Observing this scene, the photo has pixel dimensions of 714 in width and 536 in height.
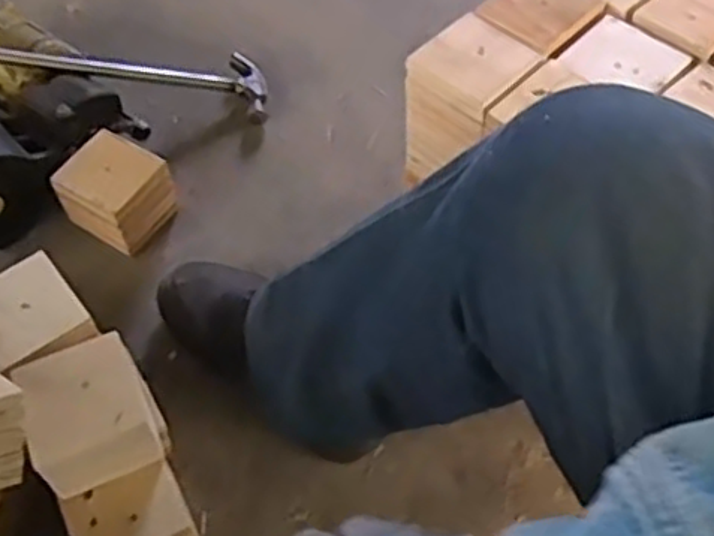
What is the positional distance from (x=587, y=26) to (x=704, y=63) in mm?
112

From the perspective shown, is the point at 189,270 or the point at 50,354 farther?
the point at 189,270

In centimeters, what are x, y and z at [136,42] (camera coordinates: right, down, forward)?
(-29.2, -29.9, 118.8)

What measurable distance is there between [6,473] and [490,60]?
0.545m

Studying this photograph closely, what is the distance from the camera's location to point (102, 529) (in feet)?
2.494

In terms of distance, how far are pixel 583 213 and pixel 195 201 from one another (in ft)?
2.274

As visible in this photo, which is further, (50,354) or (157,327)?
(157,327)

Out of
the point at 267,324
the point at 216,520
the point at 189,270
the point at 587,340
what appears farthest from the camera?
the point at 189,270

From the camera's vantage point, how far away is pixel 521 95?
794 millimetres

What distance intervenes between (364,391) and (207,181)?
465 mm

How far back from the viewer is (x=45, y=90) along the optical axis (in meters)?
1.014

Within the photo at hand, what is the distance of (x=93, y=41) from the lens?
121.0cm

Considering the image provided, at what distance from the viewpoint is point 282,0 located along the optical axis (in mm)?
1215

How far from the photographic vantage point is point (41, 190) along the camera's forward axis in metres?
0.988

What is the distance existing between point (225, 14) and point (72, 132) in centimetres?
28.9

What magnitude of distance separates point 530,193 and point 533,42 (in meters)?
0.424

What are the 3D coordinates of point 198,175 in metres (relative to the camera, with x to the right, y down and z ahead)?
(-0.190, -0.110, 1.072)

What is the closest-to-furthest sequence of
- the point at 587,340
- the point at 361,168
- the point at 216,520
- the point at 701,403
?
the point at 701,403, the point at 587,340, the point at 216,520, the point at 361,168

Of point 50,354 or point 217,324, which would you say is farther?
point 217,324

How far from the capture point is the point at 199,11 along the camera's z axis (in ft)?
3.952

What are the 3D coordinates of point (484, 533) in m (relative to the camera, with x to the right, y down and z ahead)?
(0.112, 0.235, 0.788)

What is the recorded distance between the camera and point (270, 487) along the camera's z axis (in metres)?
0.841

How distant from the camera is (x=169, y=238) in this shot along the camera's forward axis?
102.4 centimetres
